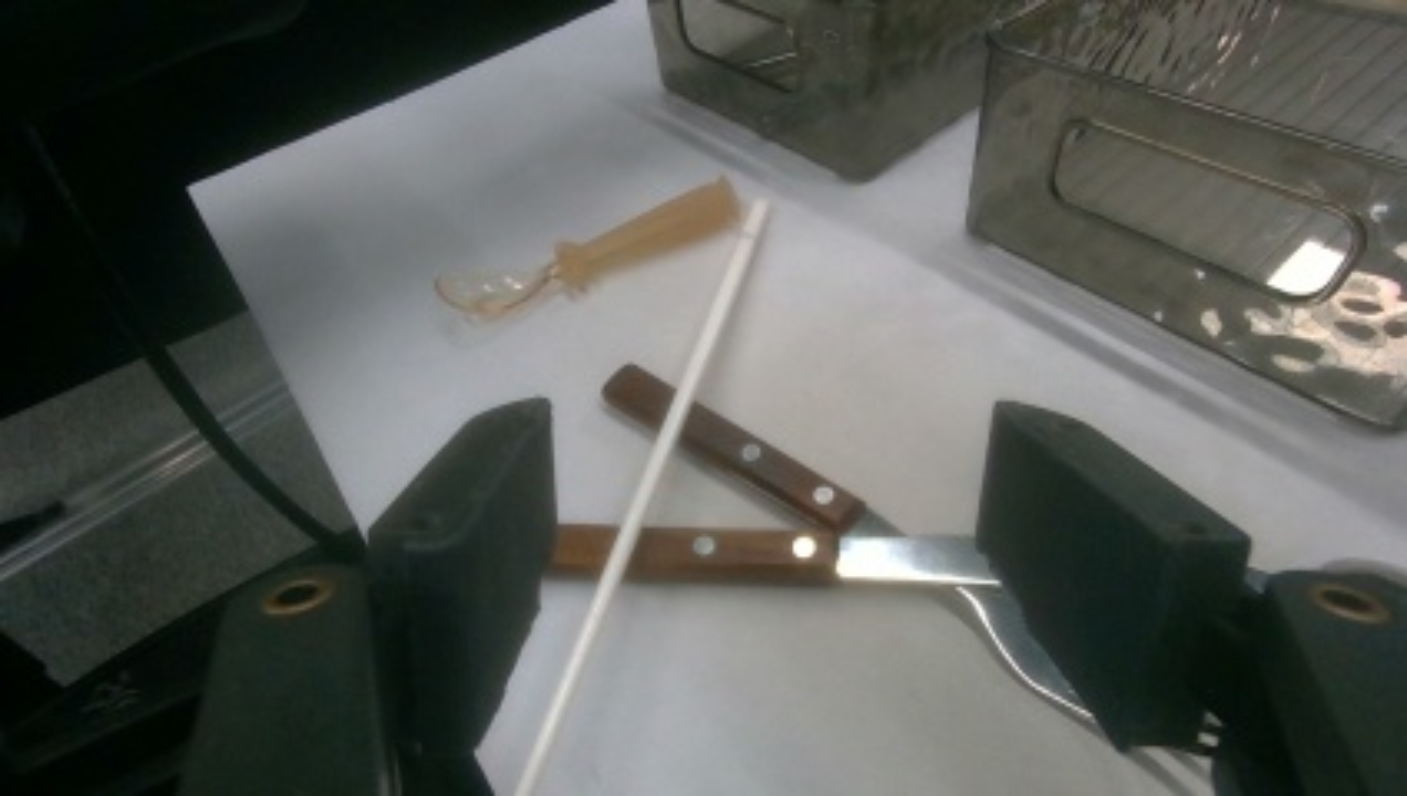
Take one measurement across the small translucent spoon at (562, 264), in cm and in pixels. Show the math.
Physical size ≈ 12.5 cm
Opposite edges: (448, 304), (737, 205)
Size in the image = √((737 - 448)² + (304 - 205)²) = 305 px
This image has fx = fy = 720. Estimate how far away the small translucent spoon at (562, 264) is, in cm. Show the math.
Distance = focal length · physical size / size in the image = 720 · 12.5 / 305 = 29.5 cm
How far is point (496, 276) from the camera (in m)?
0.302
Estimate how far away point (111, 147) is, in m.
1.002
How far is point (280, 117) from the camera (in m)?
1.031
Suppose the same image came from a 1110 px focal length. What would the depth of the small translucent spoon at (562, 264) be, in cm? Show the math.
Distance = focal length · physical size / size in the image = 1110 · 12.5 / 305 = 45.5 cm
